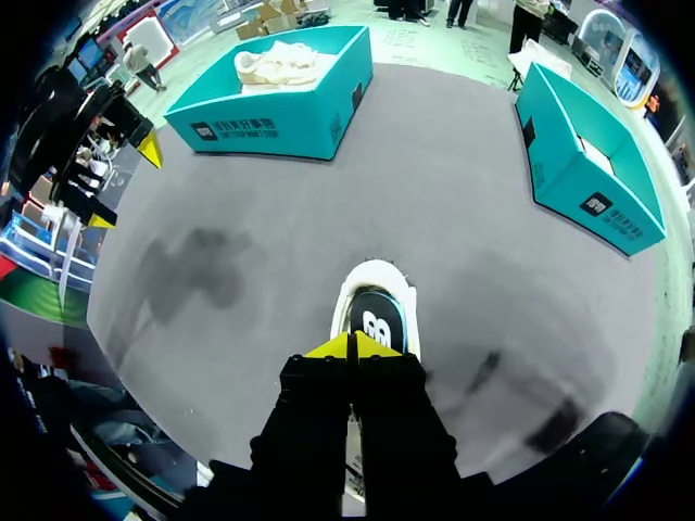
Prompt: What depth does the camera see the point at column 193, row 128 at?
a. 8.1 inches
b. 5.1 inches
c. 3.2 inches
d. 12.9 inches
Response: d.

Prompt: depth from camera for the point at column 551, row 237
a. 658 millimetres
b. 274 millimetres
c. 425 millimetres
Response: b.

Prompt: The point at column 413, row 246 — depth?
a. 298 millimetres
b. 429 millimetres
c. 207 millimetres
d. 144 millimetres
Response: a.

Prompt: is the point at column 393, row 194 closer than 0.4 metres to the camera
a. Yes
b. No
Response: a.

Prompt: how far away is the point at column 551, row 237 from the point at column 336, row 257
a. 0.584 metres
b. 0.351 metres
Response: b.

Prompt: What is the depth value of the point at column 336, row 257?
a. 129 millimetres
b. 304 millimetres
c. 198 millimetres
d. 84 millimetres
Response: b.

